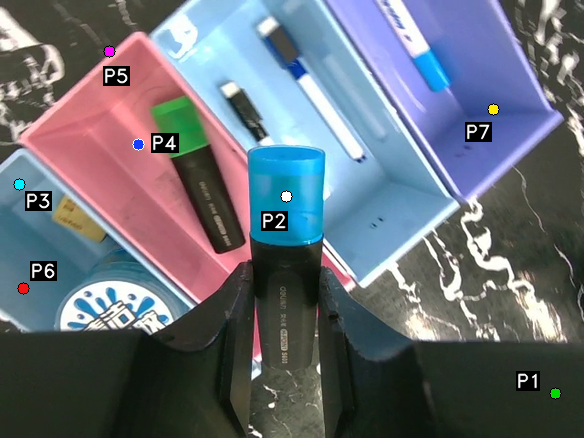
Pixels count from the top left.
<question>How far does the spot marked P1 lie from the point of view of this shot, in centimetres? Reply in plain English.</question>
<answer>Looks like 3.1 centimeters.</answer>
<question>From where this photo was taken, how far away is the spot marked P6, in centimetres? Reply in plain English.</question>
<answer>19.4 centimeters from the camera.</answer>
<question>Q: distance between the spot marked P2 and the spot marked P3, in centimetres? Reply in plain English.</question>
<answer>They're about 17.0 centimeters apart.</answer>
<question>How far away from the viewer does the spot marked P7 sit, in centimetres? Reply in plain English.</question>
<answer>Somewhere near 23.8 centimeters.</answer>
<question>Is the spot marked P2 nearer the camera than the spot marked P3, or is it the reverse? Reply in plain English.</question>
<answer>The spot marked P2, by the look of it.</answer>
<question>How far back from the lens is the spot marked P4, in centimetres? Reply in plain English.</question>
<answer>The spot marked P4 sits about 23.2 centimeters away.</answer>
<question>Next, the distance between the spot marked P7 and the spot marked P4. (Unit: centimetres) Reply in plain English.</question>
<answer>Around 23.8 centimeters, point to point.</answer>
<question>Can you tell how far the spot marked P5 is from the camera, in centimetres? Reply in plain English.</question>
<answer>Depth: 21.8 centimeters.</answer>
